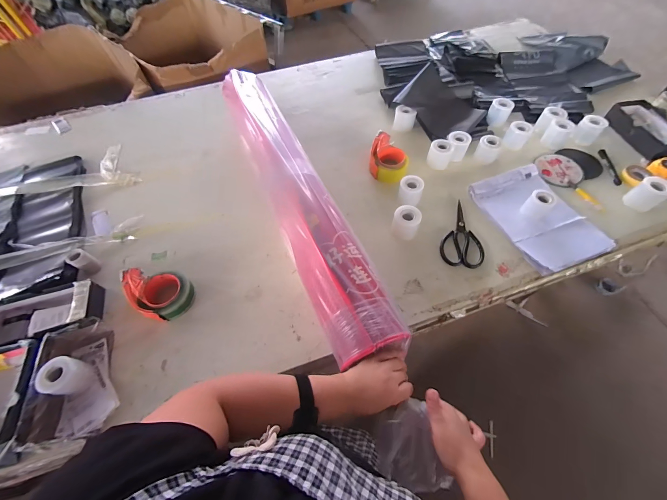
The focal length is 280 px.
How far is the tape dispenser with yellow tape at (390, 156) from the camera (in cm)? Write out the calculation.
Endpoints: (384, 131), (384, 183)
Real span: about 16.2 cm
Span in the image = 183 - 131 = 52 px
Depth = focal length * real span / span in the image = 280 * 16.2 / 52 = 87.2 cm
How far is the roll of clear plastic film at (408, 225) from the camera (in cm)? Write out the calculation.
Endpoints: (406, 205), (406, 240)
Real span: about 9.4 cm
Span in the image = 240 - 205 = 35 px
Depth = focal length * real span / span in the image = 280 * 9.4 / 35 = 75.2 cm
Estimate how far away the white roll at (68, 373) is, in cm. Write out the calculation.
Endpoints: (34, 376), (96, 376)
Real span: about 12.7 cm
Span in the image = 96 - 34 = 62 px
Depth = focal length * real span / span in the image = 280 * 12.7 / 62 = 57.4 cm
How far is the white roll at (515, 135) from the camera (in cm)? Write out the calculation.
Endpoints: (525, 121), (507, 149)
Real span: about 10.7 cm
Span in the image = sqrt((525 - 507)^2 + (149 - 121)^2) = 33 px
Depth = focal length * real span / span in the image = 280 * 10.7 / 33 = 90.8 cm
